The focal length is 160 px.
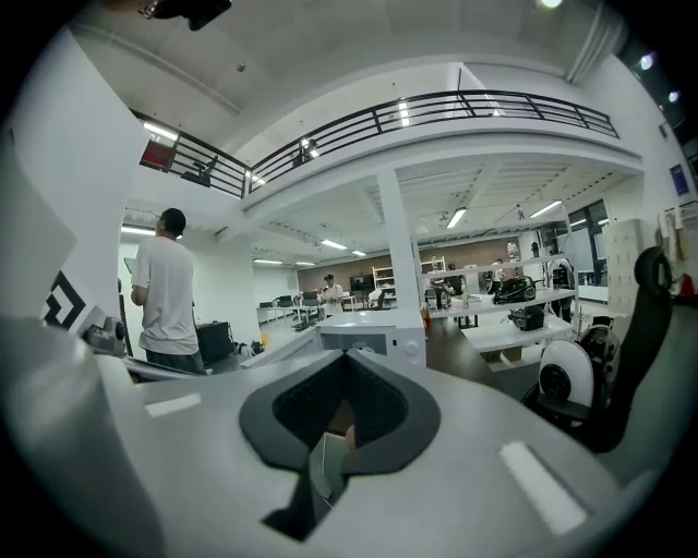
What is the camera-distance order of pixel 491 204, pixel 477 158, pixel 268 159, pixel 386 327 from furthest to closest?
pixel 491 204 > pixel 268 159 > pixel 477 158 > pixel 386 327

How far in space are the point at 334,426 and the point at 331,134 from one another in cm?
310.5

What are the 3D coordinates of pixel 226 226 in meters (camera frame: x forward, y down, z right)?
(2.599, -0.907, -2.286)

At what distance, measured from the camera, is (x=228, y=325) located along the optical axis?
2740 millimetres

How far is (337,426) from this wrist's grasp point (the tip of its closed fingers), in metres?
0.481

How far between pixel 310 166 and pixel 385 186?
3.354ft

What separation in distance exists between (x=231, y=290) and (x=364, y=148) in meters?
3.891

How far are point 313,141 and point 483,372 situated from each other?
3.217 meters

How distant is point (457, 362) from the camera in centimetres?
61.1

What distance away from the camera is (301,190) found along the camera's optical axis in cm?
203.0

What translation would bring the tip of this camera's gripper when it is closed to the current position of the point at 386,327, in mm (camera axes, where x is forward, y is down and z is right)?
(458, 135, 140)

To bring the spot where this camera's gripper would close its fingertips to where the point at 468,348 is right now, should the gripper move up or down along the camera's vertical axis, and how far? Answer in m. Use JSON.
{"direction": "down", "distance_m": 0.326}

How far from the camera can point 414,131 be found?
138.0cm

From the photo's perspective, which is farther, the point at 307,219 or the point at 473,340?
the point at 307,219

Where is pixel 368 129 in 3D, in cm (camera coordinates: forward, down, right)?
(186.8, -204.6, 26.4)

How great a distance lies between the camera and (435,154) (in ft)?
4.602

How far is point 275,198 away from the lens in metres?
2.213

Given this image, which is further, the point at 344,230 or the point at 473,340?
the point at 344,230

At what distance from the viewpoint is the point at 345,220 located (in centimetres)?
366.8

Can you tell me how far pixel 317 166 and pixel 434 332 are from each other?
215.8cm

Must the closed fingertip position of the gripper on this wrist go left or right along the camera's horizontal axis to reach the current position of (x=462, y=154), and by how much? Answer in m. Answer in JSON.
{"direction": "right", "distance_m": 1.195}

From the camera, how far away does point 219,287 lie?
123.41 inches

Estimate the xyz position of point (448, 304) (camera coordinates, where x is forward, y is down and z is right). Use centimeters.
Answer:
(164.0, 32.7, 109.1)

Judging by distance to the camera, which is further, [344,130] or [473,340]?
[344,130]

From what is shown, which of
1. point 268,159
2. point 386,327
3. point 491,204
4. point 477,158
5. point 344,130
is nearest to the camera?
point 386,327

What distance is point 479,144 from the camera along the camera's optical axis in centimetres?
121.2

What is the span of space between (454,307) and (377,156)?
1893 mm
